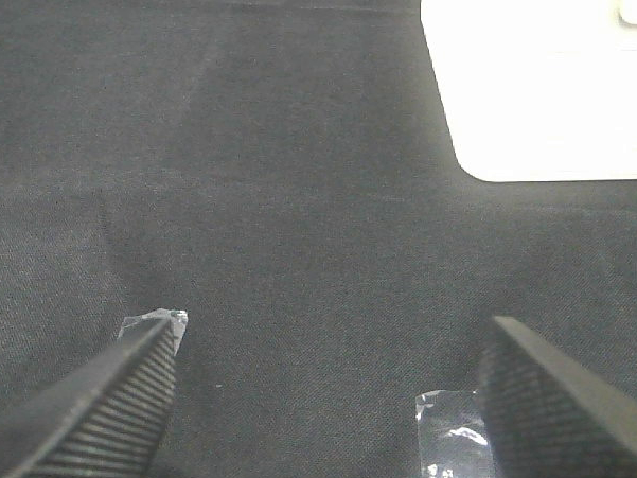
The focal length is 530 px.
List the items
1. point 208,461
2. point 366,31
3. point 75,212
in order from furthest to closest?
point 366,31 > point 75,212 > point 208,461

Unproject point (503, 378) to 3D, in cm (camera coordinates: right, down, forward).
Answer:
(3.7, 2.8, 10.6)

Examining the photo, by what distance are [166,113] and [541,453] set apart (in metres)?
0.521

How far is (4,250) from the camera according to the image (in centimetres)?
44.1

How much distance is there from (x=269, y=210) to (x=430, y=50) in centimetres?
29.3

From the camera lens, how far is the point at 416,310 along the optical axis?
1.347 ft

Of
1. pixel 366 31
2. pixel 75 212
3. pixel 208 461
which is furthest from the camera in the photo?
pixel 366 31

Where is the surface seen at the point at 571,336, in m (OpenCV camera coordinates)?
(0.188, 0.072, 0.398)

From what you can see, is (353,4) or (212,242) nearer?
(212,242)

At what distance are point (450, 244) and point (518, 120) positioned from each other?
115 millimetres

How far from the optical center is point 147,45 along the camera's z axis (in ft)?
2.035

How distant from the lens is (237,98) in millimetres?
564

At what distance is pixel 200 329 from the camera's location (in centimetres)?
40.0

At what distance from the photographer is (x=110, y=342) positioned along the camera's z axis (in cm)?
39.3

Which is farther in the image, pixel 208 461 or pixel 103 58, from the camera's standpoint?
pixel 103 58

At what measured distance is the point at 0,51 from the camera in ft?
1.995

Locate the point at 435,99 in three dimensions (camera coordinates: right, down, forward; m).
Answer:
(0.126, -0.151, 0.566)

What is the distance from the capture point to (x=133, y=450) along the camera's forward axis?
98 mm

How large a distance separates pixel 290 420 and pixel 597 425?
30.4 centimetres

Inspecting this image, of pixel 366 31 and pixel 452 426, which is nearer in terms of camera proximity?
pixel 452 426

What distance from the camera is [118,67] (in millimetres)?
593

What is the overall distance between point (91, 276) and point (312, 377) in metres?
0.194

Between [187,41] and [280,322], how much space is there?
0.392m
